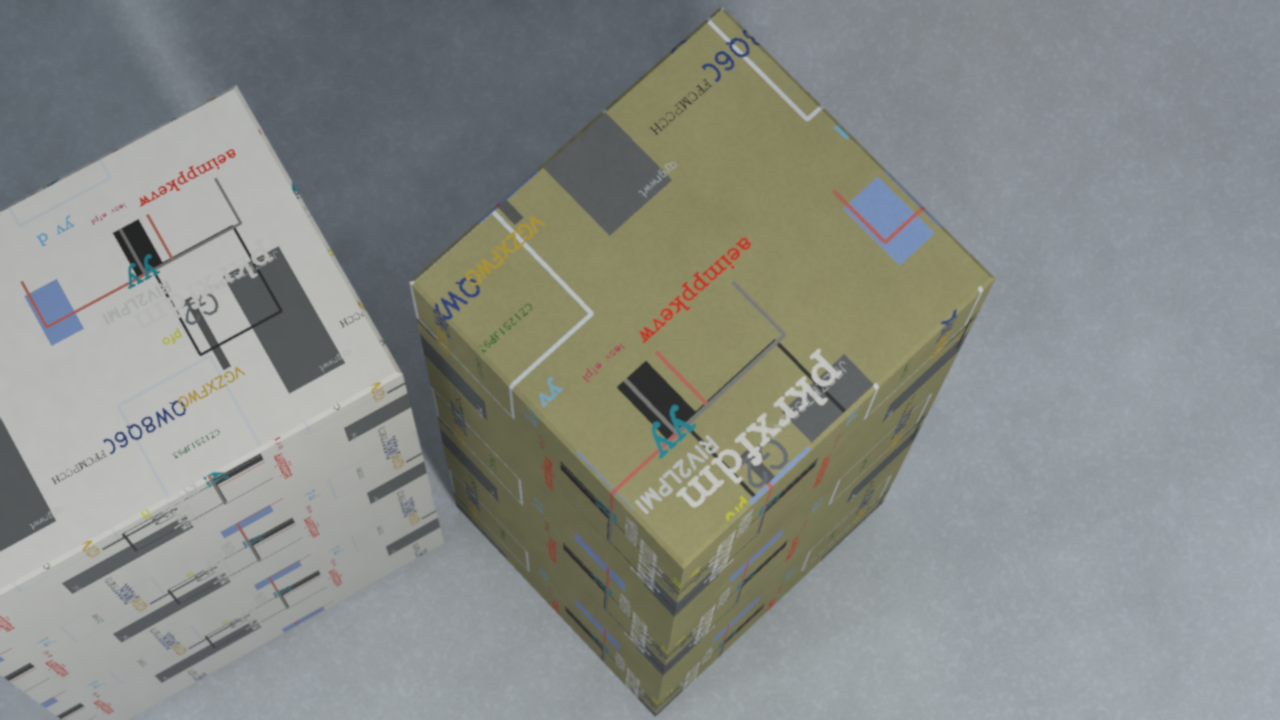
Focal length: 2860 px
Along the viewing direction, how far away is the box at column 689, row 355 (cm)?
49.3
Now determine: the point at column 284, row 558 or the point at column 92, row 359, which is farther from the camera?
point at column 284, row 558
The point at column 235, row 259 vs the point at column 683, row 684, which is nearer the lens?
point at column 235, row 259
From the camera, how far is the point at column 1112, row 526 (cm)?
68.5
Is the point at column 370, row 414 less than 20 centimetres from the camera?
no
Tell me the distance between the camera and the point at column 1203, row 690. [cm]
67.5
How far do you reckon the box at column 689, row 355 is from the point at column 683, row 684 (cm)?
18.3
